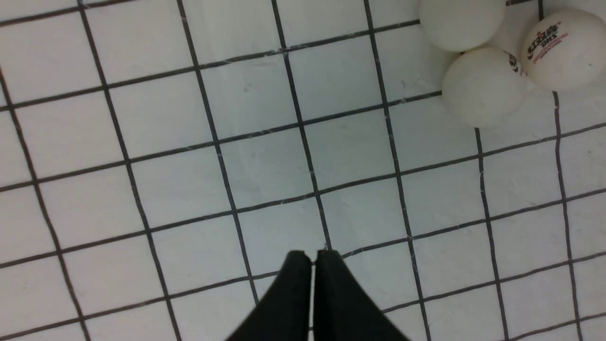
Input: Work out how far the spot at pixel (x=439, y=71) is from the spot at pixel (x=426, y=85). (in m) Digits only.
Output: 0.010
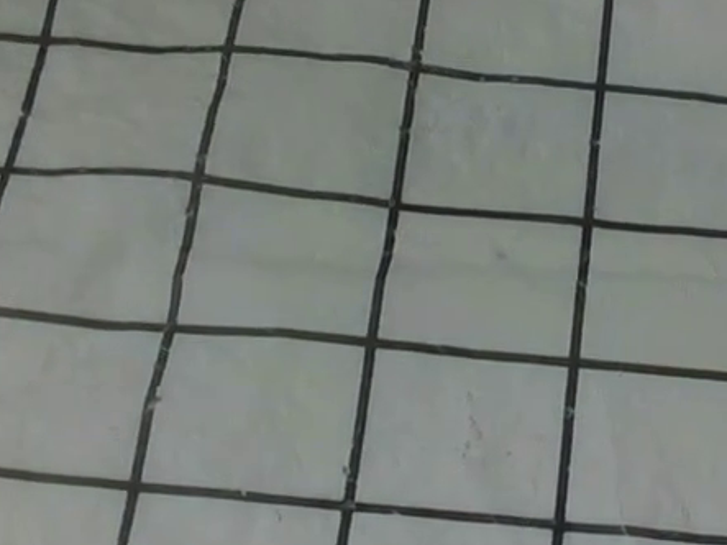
Input: Work out how far the spot at pixel (x=673, y=427) is from the spot at pixel (x=89, y=499). (in m) Digits only.
Output: 0.133
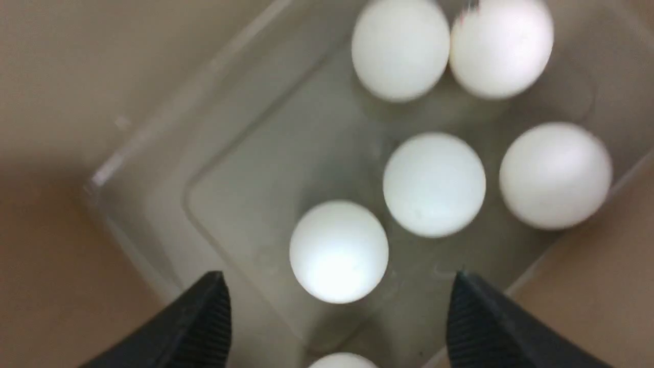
Input: Work out how far the spot at pixel (x=269, y=74) is from the spot at pixel (x=247, y=201). (in m) Digits only.
Output: 0.057
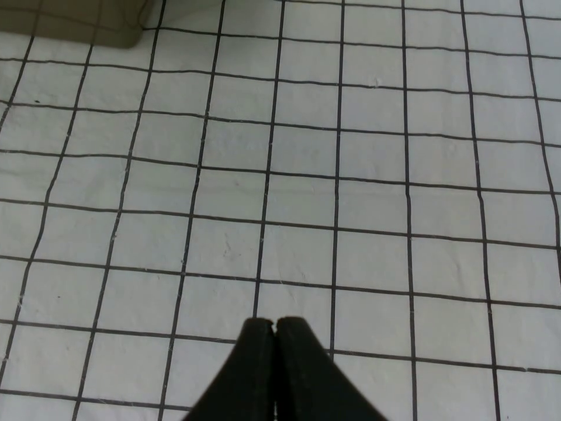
Input: Work out how far the spot at pixel (x=162, y=95) is from the spot at pixel (x=265, y=202). (in m) Digits only.
Output: 0.116
